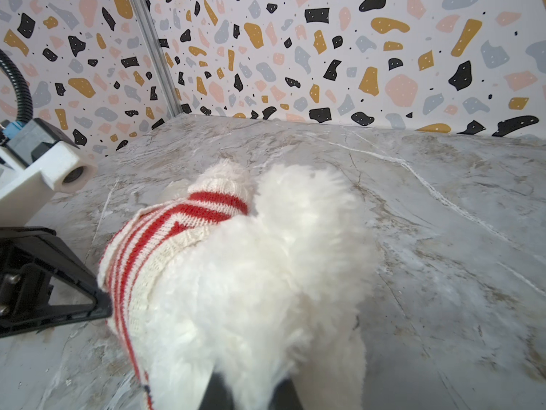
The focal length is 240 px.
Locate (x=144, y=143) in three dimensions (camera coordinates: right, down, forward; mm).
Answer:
(-367, -164, 664)

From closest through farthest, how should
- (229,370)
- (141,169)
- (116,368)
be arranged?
(229,370)
(116,368)
(141,169)

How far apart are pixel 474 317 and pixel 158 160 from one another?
1.970ft

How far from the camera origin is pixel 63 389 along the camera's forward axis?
0.223 m

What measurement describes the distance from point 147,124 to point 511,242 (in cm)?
88.7

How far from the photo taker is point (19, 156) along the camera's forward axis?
6.42 inches

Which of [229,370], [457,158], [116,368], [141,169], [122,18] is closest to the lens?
[229,370]

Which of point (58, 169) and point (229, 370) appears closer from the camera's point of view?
point (229, 370)

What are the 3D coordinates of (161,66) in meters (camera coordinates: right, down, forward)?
(-0.368, -0.423, 0.765)

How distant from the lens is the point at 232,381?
6.7cm

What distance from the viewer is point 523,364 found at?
0.210 m

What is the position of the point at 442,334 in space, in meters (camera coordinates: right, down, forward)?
(0.145, 0.105, 0.230)

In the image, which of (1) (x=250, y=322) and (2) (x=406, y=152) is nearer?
(1) (x=250, y=322)

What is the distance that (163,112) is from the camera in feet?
2.699

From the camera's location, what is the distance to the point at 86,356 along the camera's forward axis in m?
0.244

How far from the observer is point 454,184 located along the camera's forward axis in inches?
14.72

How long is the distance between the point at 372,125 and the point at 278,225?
569 millimetres

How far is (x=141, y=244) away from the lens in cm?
12.4

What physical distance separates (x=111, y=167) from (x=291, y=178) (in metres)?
0.647

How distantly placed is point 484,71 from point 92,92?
87.9 cm

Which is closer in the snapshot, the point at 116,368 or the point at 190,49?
the point at 116,368

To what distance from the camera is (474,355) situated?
21.7 cm

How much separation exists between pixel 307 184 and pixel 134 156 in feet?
2.141
